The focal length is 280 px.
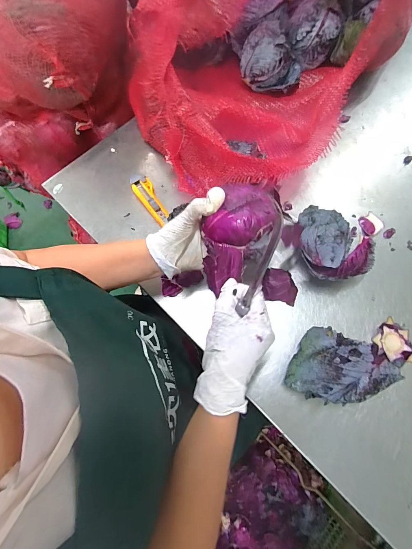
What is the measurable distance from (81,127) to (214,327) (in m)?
0.61

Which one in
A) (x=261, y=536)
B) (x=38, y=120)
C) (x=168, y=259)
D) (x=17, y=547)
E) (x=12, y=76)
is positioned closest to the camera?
(x=17, y=547)

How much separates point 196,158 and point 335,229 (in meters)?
0.29

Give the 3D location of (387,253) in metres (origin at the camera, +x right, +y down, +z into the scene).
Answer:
(0.322, -0.042, 0.492)

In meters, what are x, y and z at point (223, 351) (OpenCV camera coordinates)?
(0.019, 0.079, 0.309)

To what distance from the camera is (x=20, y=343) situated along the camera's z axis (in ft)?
0.68

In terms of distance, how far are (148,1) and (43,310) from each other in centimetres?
57.6

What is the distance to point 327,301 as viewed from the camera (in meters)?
0.47

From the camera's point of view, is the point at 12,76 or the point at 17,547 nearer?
the point at 17,547

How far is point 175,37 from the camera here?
1.617ft

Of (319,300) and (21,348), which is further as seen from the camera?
(319,300)

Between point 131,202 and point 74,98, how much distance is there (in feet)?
0.73

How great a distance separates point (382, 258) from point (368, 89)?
42.1cm

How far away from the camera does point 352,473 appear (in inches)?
16.04

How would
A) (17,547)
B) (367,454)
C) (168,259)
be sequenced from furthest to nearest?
1. (367,454)
2. (168,259)
3. (17,547)

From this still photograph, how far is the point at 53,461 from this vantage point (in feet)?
0.63

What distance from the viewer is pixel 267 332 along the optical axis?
1.039ft

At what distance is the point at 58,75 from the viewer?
0.42 m

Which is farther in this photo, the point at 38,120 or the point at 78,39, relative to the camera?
the point at 38,120

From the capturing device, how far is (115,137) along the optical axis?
0.60 m

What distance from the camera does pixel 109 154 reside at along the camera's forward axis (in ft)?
1.93

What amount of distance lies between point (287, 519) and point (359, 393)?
2.950 ft

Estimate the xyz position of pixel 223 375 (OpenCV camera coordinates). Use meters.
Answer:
(0.018, 0.102, 0.306)
